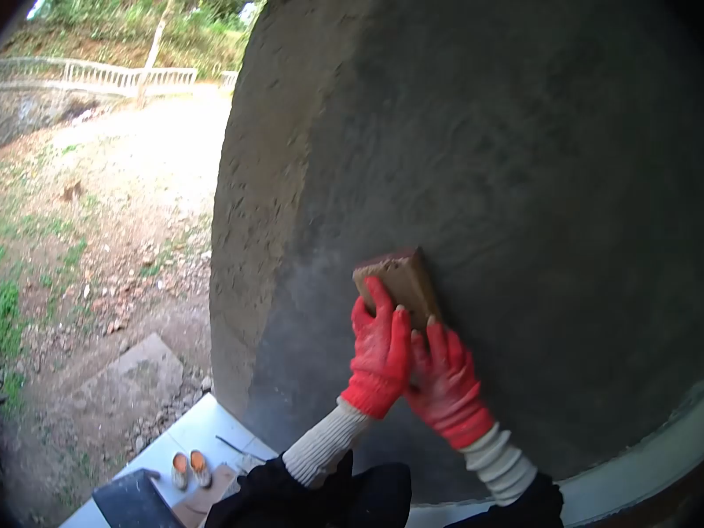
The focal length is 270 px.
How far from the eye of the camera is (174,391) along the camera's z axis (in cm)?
136.3

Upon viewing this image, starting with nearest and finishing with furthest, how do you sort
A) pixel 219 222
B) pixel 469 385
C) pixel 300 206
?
pixel 469 385
pixel 300 206
pixel 219 222

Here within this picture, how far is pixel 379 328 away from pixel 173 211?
3.362 m

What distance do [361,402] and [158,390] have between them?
1.784 m

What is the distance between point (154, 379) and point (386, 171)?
1.936 meters

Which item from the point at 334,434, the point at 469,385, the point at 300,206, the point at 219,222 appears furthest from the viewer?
the point at 219,222

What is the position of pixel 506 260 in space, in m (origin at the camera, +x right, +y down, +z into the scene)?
(0.195, -0.006, 0.300)

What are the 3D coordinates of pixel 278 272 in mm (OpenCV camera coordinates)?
(-141, 16, 509)

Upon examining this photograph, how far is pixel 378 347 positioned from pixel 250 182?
1.129 ft

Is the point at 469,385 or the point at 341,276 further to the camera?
the point at 341,276

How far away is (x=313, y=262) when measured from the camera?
0.451 metres

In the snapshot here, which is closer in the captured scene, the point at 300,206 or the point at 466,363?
the point at 466,363

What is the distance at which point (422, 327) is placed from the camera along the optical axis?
33.9 cm

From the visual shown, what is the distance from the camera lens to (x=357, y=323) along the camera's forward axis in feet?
1.167

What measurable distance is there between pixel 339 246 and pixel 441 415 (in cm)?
28.1

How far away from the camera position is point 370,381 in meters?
0.293

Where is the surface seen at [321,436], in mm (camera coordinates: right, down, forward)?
(-37, 209, 278)

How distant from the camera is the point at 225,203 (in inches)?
19.27

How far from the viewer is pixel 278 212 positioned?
0.438 meters

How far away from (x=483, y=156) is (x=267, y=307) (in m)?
0.514

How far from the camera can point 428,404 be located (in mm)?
312

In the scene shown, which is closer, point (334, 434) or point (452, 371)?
point (334, 434)

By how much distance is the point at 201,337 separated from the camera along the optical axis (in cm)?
184.0
